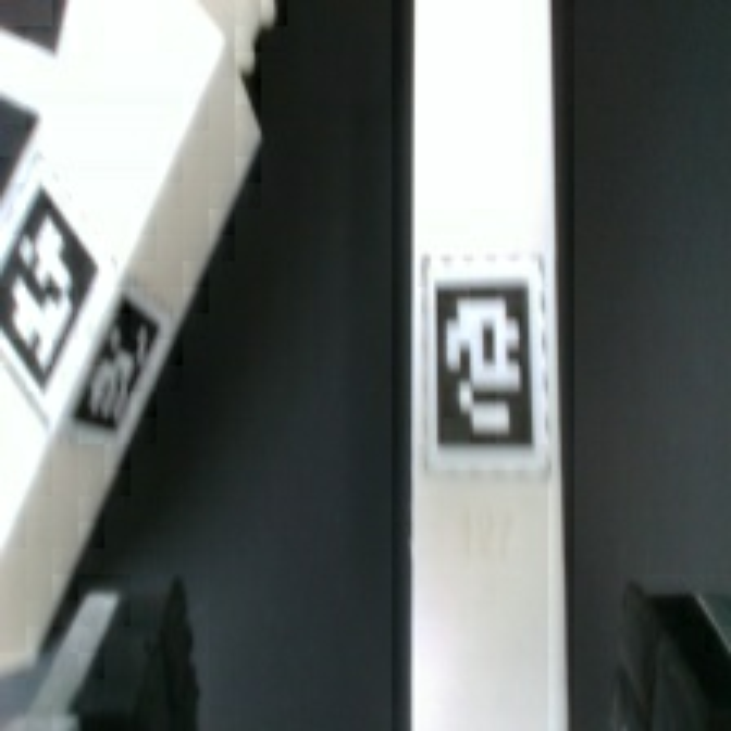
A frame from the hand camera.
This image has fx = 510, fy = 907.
[INFO] pixel (89, 631) or pixel (259, 386) in front: pixel (89, 631)
[INFO] pixel (318, 455) depth: 14 cm
[INFO] pixel (265, 683) camera range: 14 cm
[INFO] pixel (27, 331) depth estimate: 12 cm
[INFO] Euclidean pixel (89, 406)–pixel (89, 631): 6 cm
[INFO] pixel (73, 373) range from camera: 12 cm
